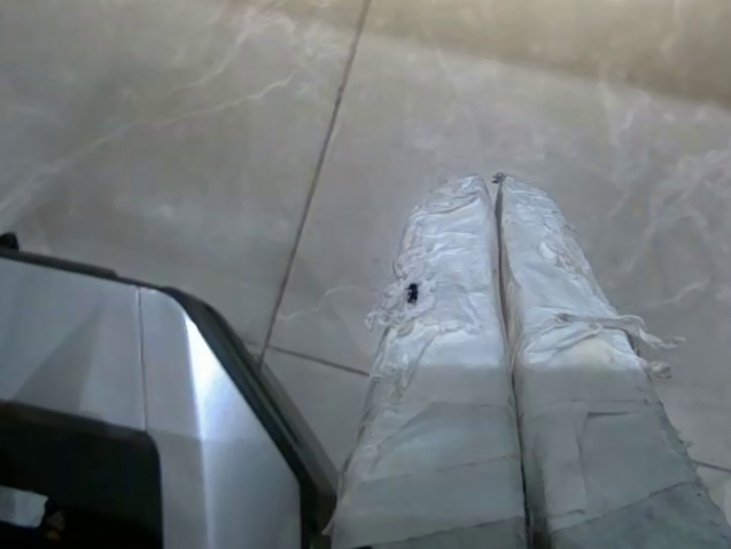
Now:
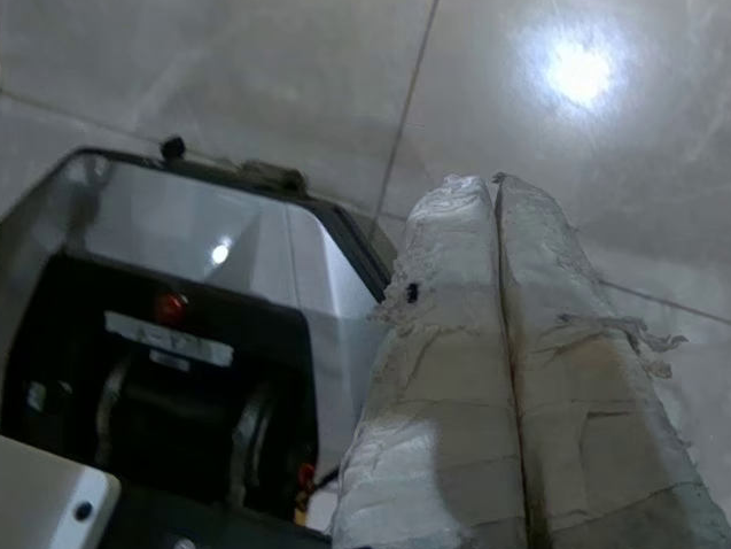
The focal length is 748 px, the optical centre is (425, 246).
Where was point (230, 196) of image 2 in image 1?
[62, 282]
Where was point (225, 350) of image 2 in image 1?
[35, 503]
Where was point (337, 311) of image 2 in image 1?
[202, 432]
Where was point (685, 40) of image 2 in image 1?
[608, 144]
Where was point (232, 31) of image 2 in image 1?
[100, 143]
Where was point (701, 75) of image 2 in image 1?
[629, 179]
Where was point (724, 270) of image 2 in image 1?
[681, 396]
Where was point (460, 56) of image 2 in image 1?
[364, 165]
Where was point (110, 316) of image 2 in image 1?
out of view
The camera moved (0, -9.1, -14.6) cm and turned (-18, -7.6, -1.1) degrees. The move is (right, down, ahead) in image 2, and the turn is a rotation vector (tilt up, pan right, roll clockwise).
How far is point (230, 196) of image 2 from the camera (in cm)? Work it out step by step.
In image 1: (62, 282)
Lens distortion: small
Without the rotation = (62, 282) rotated by (18, 7.6, 1.1) degrees = (170, 40)
Parallax in y = 40 - 196 = -156 px
Pixels from centre = 40 - 246 = -206 px
Depth = (focal length × move down - pixels from centre × move ahead) / parallax = (748 × (-9.1) - (-206) × (-14.6)) / (-156) = (-6806.8 - 3007.6) / (-156) = -9814.4 / (-156) = 62.9 cm
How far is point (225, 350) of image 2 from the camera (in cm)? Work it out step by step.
In image 1: (35, 503)
Lens distortion: small
Without the rotation = (35, 503) rotated by (18, 7.6, 1.1) degrees = (168, 246)
Parallax in y = 246 - 350 = -104 px
Pixels from centre = 246 - 246 = 0 px
Depth = (focal length × move down - pixels from centre × move ahead) / parallax = (748 × (-9.1) - 0 × (-14.6)) / (-104) = (-6806.8 - 0) / (-104) = -6806.8 / (-104) = 65.5 cm
